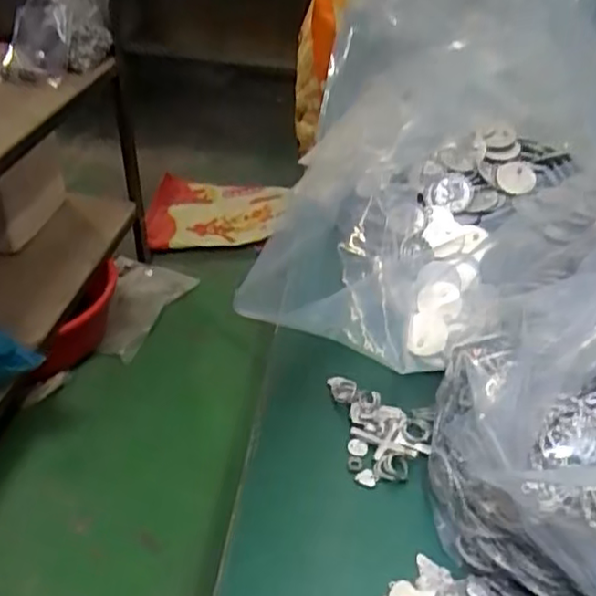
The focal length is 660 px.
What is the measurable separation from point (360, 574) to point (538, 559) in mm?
108

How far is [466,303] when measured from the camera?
54.3cm

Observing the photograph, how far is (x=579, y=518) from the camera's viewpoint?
1.050 ft

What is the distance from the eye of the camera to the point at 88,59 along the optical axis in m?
1.385

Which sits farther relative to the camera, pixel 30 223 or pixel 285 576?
pixel 30 223

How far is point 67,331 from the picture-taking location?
1456mm

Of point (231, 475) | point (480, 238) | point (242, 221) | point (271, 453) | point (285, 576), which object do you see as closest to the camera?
point (285, 576)

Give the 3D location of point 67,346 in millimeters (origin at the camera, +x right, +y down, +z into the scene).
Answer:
(-506, 107, 1469)

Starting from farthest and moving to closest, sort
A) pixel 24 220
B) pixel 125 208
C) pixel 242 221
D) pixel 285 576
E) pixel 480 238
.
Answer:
1. pixel 242 221
2. pixel 125 208
3. pixel 24 220
4. pixel 480 238
5. pixel 285 576

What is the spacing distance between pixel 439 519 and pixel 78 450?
3.634 ft

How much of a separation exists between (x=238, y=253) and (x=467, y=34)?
1298 mm

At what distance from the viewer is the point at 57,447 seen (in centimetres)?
137.4

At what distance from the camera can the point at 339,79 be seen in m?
0.434

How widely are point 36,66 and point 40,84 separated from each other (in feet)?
0.158

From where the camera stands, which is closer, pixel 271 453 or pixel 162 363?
pixel 271 453

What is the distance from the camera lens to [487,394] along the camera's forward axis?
39.4cm

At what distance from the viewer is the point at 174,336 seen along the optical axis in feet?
5.377

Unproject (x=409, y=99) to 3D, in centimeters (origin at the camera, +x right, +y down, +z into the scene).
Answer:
(12.7, -22.6, 75.2)

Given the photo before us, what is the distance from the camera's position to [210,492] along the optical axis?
1277mm

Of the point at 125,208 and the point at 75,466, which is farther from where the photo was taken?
the point at 125,208

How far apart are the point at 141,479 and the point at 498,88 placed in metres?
1.008

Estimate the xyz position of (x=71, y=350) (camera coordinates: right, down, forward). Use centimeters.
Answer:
(-50.1, 11.8, 148.1)

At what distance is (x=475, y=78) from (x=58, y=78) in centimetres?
93.0
